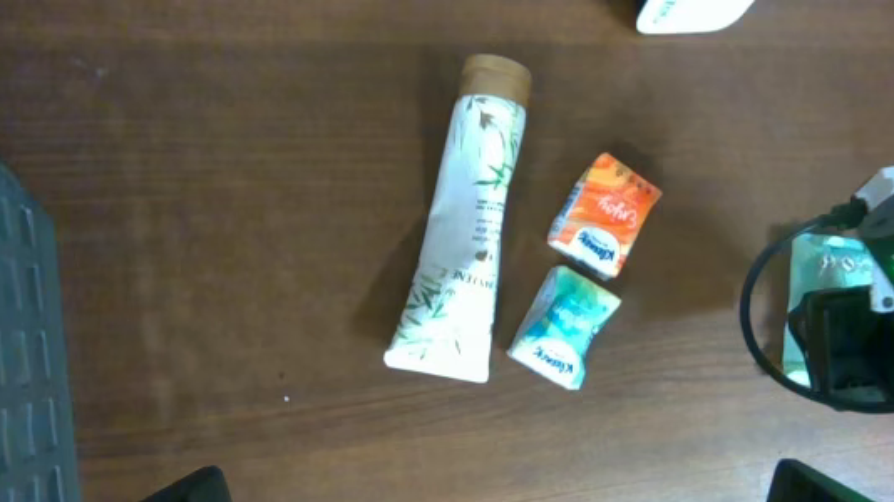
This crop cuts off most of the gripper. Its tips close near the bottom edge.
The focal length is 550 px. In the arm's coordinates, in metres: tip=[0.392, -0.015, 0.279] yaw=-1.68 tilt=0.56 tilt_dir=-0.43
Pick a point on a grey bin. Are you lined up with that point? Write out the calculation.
Grey bin: pixel (15, 385)
Spot straight below the gripper: (420, 381)
Error right in the picture ≈ -0.201 m
Error up in the picture ≈ 0.002 m
Picture right, in the arm's axes = (cos(yaw), sin(yaw)) = (cos(-1.68), sin(-1.68)) = (-0.109, -0.994)
Picture up, in the arm's axes = (-sin(yaw), cos(yaw)) = (0.994, -0.109)
Move = error right × picture right + error up × picture up = -0.201 × (-0.109, -0.994) + 0.002 × (0.994, -0.109) = (0.024, 0.200) m
Target = tip + move = (0.392, -0.015) + (0.024, 0.200) = (0.416, 0.185) m
Distance to move = √(0.024² + 0.200²) = 0.201 m
Lined up (within 0.02 m)? 0.201 ≥ 0.02, so no
